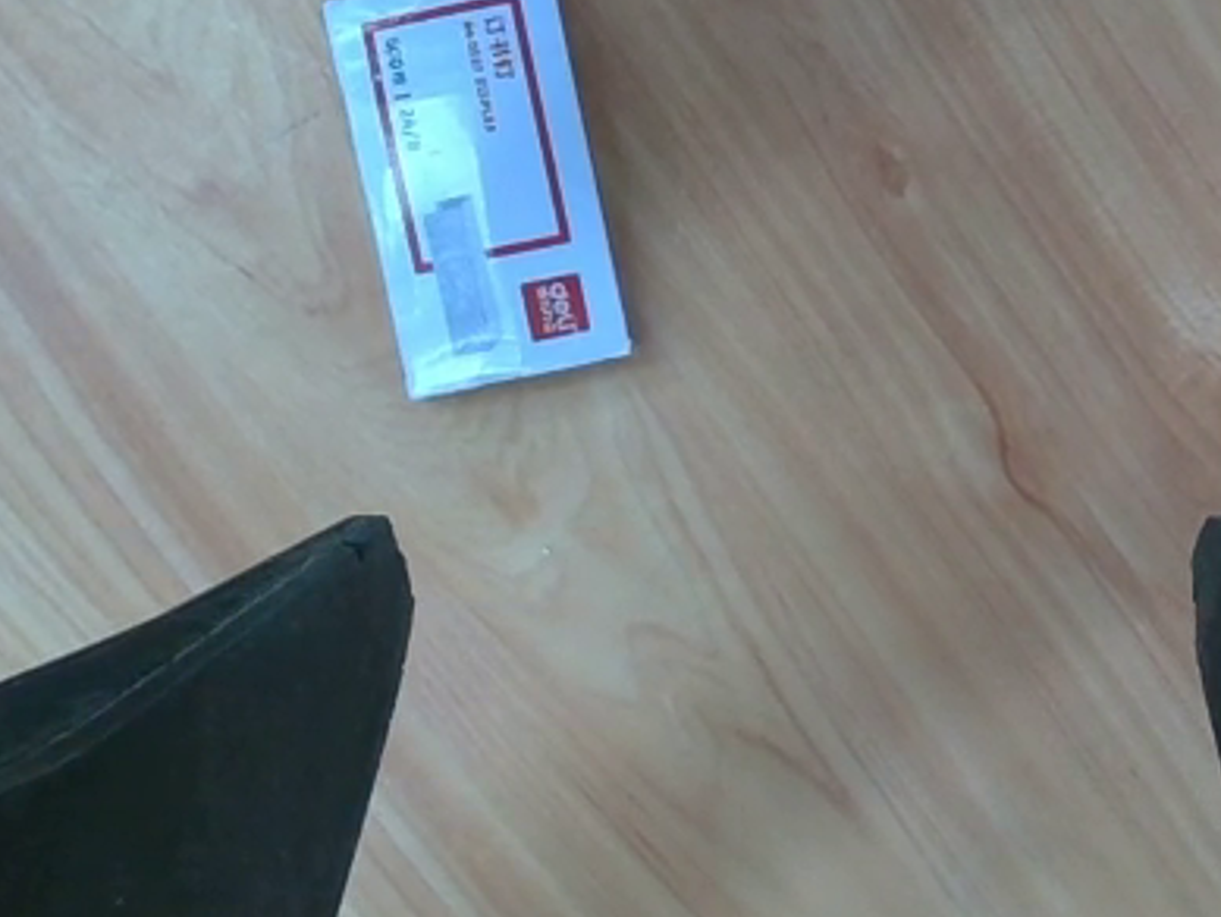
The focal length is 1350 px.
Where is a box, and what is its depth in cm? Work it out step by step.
Pixel: (450, 42)
Opposite edges: (369, 200), (587, 154)
Apparent size = √((587 - 369)² + (200 - 154)²) = 223 px
Real size ≈ 3.7 cm
Depth = focal length × real size / apparent size = 1350 × 3.7 / 223 = 22.4 cm
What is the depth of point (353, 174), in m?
0.236
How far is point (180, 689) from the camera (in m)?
0.096
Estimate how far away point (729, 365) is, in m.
0.244
